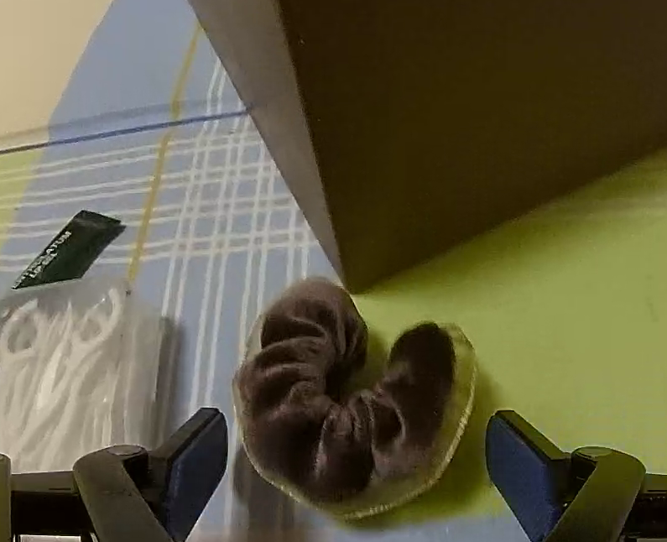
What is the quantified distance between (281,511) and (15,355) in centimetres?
9.6

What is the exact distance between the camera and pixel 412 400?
0.127 metres

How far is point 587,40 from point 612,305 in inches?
3.30

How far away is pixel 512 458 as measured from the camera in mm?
115

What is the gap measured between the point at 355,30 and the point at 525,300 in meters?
0.107

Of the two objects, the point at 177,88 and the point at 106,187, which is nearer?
the point at 106,187

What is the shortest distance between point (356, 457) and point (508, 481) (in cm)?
3.1

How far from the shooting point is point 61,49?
32.4cm

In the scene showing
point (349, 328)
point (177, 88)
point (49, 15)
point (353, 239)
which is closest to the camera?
point (349, 328)

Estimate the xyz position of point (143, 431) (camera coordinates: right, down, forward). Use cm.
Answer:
(-5.5, 4.7, 17.3)

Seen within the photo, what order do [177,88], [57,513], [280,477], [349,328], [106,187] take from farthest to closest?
[177,88], [106,187], [349,328], [280,477], [57,513]

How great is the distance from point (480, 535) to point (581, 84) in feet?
0.429

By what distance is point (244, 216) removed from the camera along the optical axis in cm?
23.2

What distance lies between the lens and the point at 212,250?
225 mm

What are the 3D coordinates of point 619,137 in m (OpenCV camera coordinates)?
(0.100, -0.047, 0.200)

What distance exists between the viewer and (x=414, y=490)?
0.411 ft

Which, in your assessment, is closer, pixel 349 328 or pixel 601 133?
pixel 349 328

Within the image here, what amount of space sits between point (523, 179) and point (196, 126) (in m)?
0.144

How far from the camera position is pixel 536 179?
197 mm

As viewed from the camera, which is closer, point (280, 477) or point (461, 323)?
point (280, 477)

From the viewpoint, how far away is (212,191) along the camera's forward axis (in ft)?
0.792

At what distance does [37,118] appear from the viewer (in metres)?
0.290

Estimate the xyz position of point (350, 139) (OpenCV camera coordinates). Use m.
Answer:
(0.004, -0.032, 0.150)
